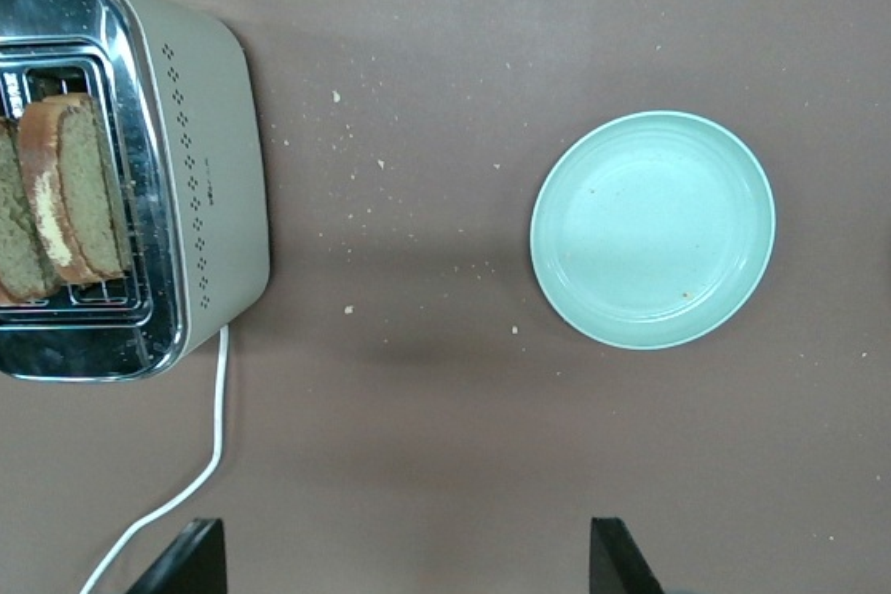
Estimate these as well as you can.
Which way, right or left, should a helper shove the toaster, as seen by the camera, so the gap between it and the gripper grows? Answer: left
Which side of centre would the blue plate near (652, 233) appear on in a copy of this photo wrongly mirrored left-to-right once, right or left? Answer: left
